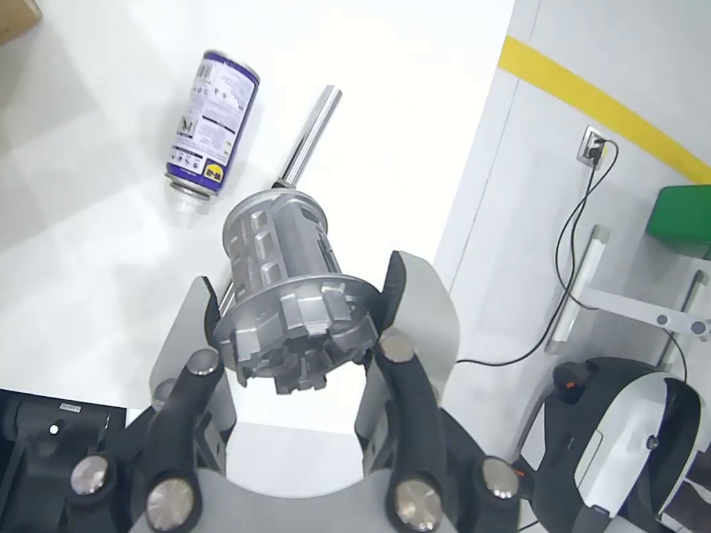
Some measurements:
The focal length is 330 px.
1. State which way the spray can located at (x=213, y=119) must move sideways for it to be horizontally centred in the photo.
right
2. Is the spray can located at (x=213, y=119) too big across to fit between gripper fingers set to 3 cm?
Yes
